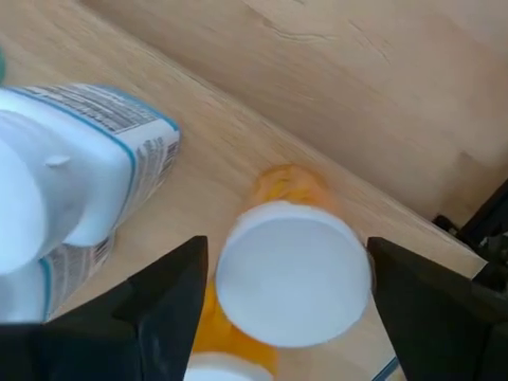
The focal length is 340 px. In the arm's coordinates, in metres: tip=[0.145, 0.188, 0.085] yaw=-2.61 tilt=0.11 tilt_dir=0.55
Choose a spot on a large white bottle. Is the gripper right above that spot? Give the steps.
Large white bottle: at (38, 191)
Where the gripper would land: (294, 248)
Error right in the picture ≈ -0.059 m
Error up in the picture ≈ 0.028 m
Picture right, in the arm's axes = (cos(yaw), sin(yaw)) = (cos(-2.61), sin(-2.61)) = (-0.862, -0.507)
Picture up, in the arm's axes = (-sin(yaw), cos(yaw)) = (0.507, -0.862)
Move = error right × picture right + error up × picture up = -0.059 × (-0.862, -0.507) + 0.028 × (0.507, -0.862) = (0.065, 0.006) m
Goal = tip + move = (0.145, 0.188) + (0.065, 0.006) = (0.210, 0.194) m
Length of the move = √(0.065² + 0.006²) = 0.065 m
Lined up (within 0.02 m)? 0.065 ≥ 0.02, so no
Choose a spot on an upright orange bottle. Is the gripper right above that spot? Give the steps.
Upright orange bottle: at (290, 273)
Where the gripper would land: (294, 248)
Error right in the picture ≈ -0.001 m
Error up in the picture ≈ -0.001 m
Picture right, in the arm's axes = (cos(yaw), sin(yaw)) = (cos(-2.61), sin(-2.61)) = (-0.862, -0.507)
Picture up, in the arm's axes = (-sin(yaw), cos(yaw)) = (0.507, -0.862)
Move = error right × picture right + error up × picture up = -0.001 × (-0.862, -0.507) + (-0.001) × (0.507, -0.862) = (0.000, 0.001) m
Goal = tip + move = (0.145, 0.188) + (0.000, 0.001) = (0.145, 0.189) m
Length of the move = √(0.000² + 0.001²) = 0.001 m
Lined up (within 0.02 m)? 0.001 < 0.02, so yes
